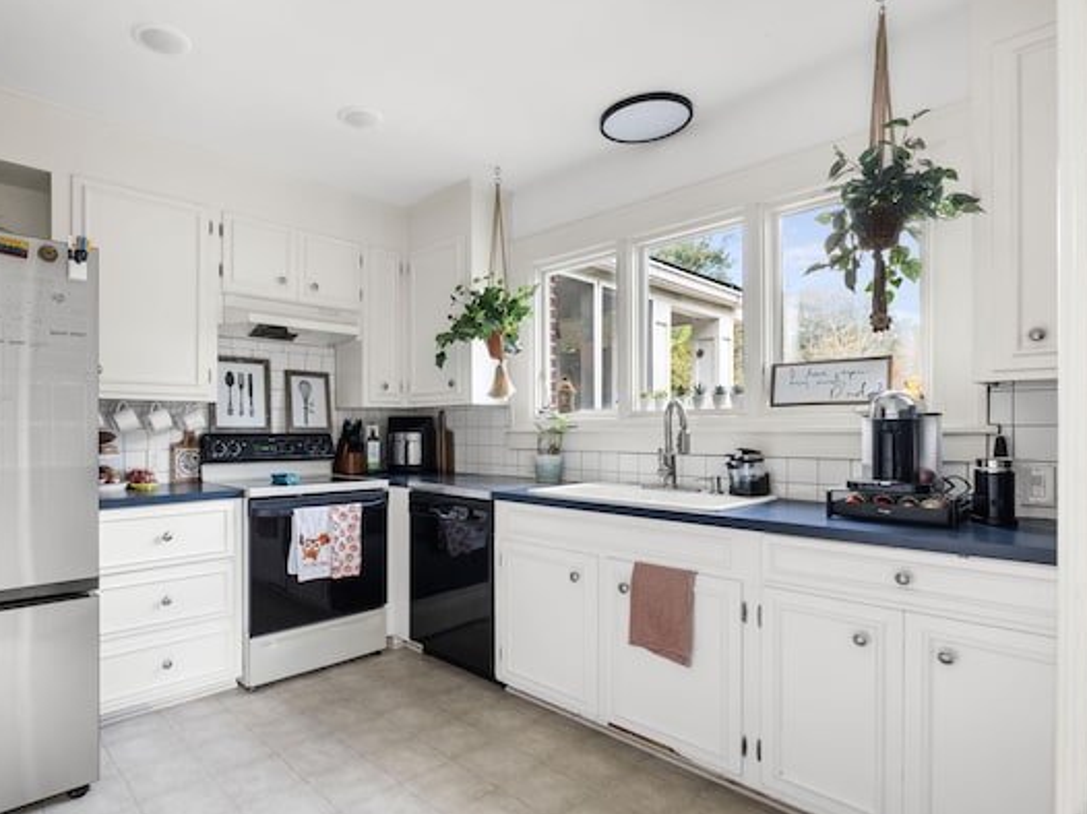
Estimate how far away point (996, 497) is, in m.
1.804
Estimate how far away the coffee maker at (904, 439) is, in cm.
197.8
